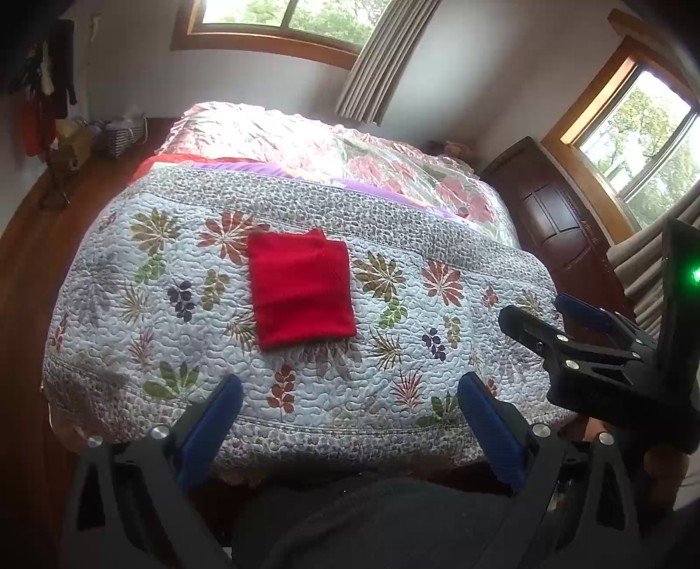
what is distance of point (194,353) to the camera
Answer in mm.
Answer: 425
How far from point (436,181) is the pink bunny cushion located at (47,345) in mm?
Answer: not in view
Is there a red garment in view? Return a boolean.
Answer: true
